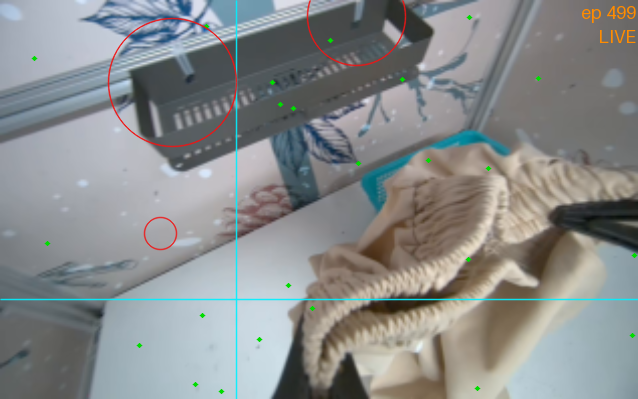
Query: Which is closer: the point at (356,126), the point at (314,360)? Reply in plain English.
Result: The point at (314,360) is the nearer one.
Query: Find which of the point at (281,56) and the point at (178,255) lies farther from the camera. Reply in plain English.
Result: The point at (178,255) is further away.
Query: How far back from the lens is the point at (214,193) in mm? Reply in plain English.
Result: The camera is 523mm from the point at (214,193).
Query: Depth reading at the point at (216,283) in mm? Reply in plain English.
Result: Estimated at 539mm.
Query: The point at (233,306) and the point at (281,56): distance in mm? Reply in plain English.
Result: approx 480mm
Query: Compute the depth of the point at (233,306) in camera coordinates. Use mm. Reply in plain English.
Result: Maybe 500mm.
